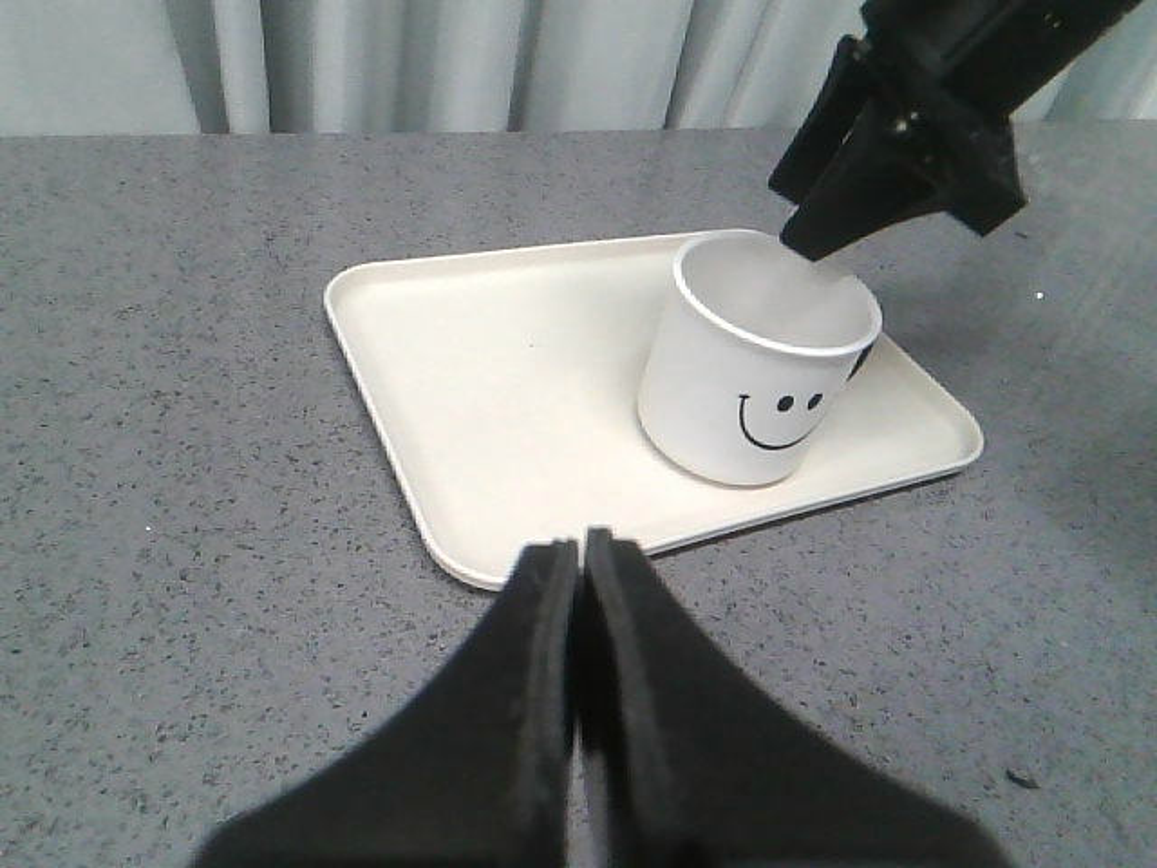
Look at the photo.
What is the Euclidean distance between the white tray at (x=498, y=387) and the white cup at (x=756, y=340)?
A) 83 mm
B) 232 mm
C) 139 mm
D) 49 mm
C
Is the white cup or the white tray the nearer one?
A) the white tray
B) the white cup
B
